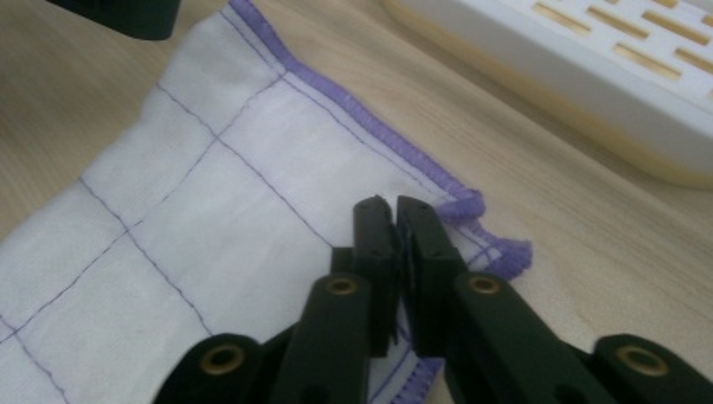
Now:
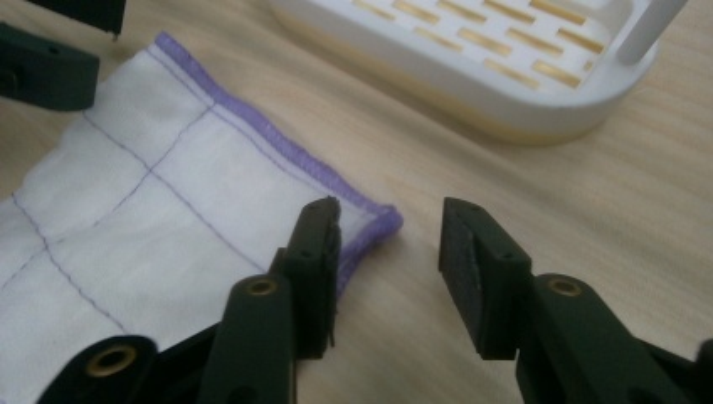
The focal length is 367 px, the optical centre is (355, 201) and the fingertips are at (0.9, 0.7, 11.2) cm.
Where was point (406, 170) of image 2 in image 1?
[541, 201]
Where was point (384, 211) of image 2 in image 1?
[512, 245]
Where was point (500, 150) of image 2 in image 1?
[654, 190]
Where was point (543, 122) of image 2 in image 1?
out of view
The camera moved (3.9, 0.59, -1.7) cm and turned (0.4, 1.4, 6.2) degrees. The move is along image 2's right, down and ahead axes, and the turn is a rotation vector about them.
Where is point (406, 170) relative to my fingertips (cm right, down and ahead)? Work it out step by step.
Same point in image 1: (541, 201)
Lens distortion: small
Corrected for the turn = (541, 201) rotated by (-0.4, -1.4, -6.2) degrees = (529, 184)
Parallax in x = 529 - 406 = 123 px
Pixels from centre = 529 - 355 = 174 px
Depth = (focal length · move right - pixels from centre · move ahead) / parallax = (367 · 3.9 - 174 · (-1.7)) / 123 = (1431.3 - (-295.8)) / 123 = 1727.1 / 123 = 14.0 cm
Right of the camera = (x - centre x) · depth / focal length = (406 - 355) · 14.0 / 367 = 1.9 cm
Down from the camera = (y - centre y) · depth / focal length = (170 - 201) · 14.0 / 367 = -1.2 cm
Offset = (right, down, depth) - fingertips = (1.9, -1.2, 14.0) - (0.9, 0.7, 11.2) = (1.0, -1.9, 2.8) cm
Is that point where the fingertips would close? no
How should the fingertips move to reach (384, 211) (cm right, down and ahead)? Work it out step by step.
Same point in image 1: (512, 245)
Lens distortion: small
Corrected for the turn = (512, 245) rotated by (-0.4, -1.4, -6.2) degrees = (506, 231)
Parallax in x = 506 - 384 = 122 px
Pixels from centre = 506 - 355 = 151 px
Depth = (focal length · move right - pixels from centre · move ahead) / parallax = (367 · 3.9 - 151 · (-1.7)) / 122 = (1431.3 - (-256.7)) / 122 = 1688 / 122 = 13.8 cm
Right of the camera = (x - centre x) · depth / focal length = (384 - 355) · 13.8 / 367 = 1.1 cm
Down from the camera = (y - centre y) · depth / focal length = (211 - 201) · 13.8 / 367 = 0.4 cm
Offset = (right, down, depth) - fingertips = (1.1, 0.4, 13.8) - (0.9, 0.7, 11.2) = (0.2, -0.3, 2.6) cm
Is that point where the fingertips would close? no
